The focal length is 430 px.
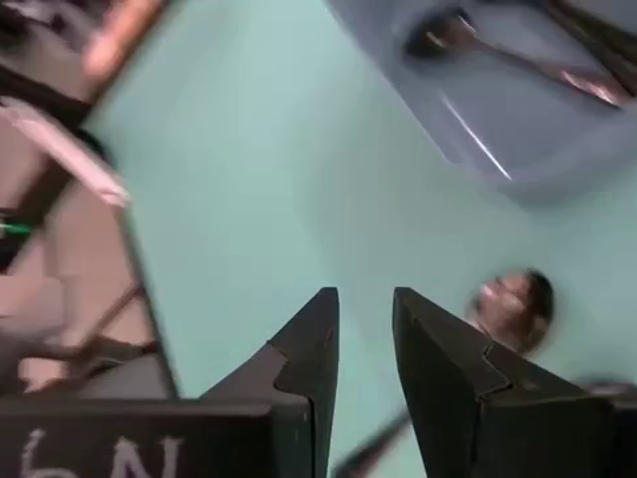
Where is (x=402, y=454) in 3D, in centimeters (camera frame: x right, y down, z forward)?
(4.8, 12.1, 24.1)

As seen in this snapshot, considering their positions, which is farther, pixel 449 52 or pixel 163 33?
pixel 163 33

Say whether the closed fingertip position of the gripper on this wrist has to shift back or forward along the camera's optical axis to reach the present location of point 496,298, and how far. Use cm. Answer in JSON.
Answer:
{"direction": "forward", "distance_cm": 10.4}

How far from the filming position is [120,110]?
0.55 metres

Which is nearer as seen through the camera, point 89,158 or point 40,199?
point 89,158

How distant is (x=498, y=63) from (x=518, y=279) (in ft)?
0.45

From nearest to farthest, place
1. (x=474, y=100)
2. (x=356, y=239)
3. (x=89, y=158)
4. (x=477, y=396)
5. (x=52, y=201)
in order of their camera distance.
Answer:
(x=477, y=396) < (x=474, y=100) < (x=356, y=239) < (x=89, y=158) < (x=52, y=201)

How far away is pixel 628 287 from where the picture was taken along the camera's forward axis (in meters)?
0.19

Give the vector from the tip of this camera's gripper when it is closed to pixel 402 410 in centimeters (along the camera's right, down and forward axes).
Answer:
(3.4, 8.1, 13.7)

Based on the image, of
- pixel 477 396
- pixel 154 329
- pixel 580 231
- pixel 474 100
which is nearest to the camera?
pixel 477 396

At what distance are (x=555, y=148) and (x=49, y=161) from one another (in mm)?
599

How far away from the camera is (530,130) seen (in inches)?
9.27

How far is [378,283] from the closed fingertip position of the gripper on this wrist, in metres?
0.17

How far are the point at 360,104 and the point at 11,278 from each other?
607 millimetres

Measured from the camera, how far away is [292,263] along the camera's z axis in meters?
0.32

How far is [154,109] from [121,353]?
270 mm

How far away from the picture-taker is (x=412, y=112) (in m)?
0.29

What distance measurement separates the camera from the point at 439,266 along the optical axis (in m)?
0.25

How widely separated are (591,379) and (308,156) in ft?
0.76

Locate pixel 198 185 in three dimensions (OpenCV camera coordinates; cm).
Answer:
(-11.4, -5.1, 41.2)

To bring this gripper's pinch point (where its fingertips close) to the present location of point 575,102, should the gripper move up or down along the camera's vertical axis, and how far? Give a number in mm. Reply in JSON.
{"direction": "up", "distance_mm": 90}

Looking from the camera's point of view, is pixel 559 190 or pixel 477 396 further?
pixel 559 190

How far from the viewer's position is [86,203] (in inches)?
21.76

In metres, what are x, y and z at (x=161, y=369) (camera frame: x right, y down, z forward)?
(-0.138, 0.115, 0.382)

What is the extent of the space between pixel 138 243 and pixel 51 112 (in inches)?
7.93

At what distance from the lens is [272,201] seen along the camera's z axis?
346 mm

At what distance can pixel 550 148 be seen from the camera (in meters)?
0.23
